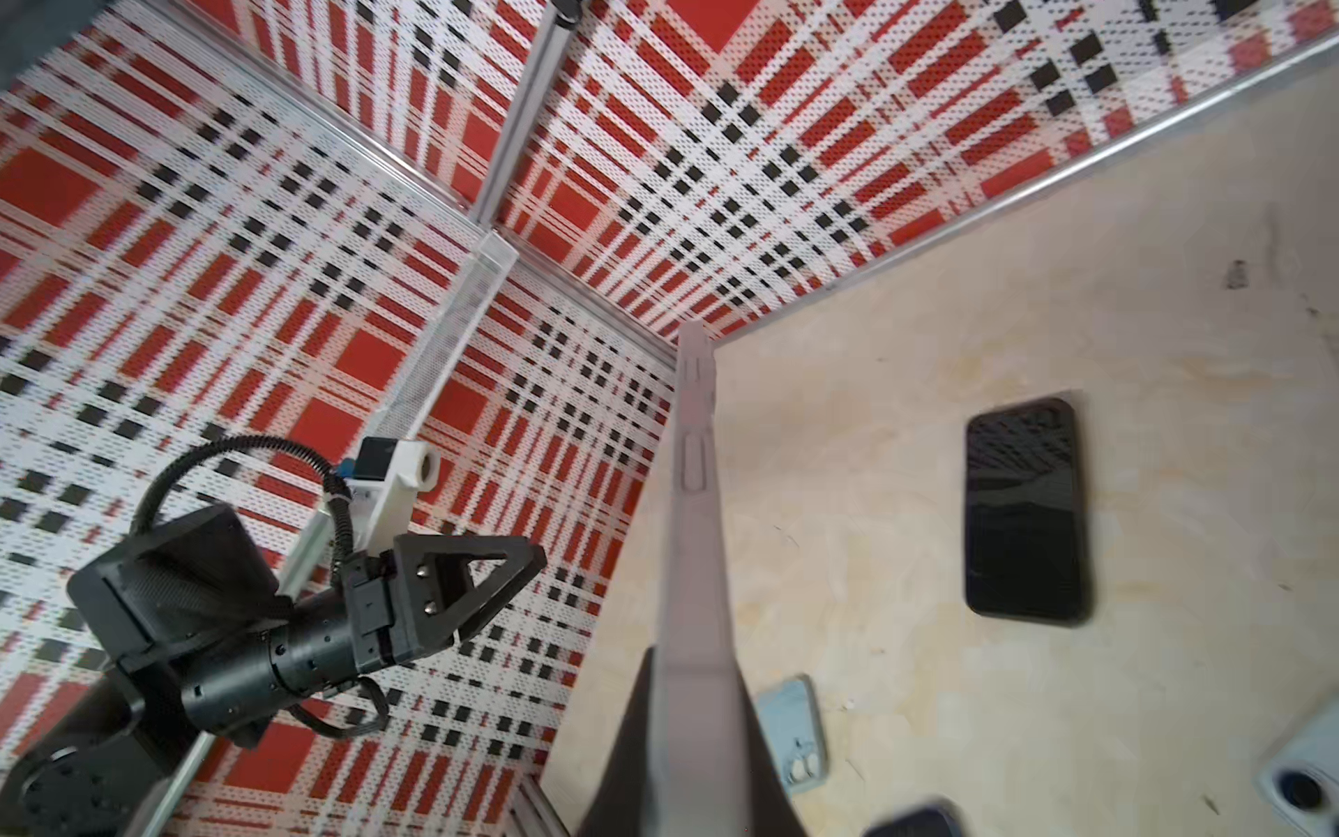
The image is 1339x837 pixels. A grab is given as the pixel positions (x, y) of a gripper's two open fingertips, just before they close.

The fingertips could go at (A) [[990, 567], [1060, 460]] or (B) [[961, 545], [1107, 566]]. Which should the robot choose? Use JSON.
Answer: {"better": "B", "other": "too_narrow"}

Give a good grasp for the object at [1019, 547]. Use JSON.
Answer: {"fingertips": [[960, 511], [1105, 506]]}

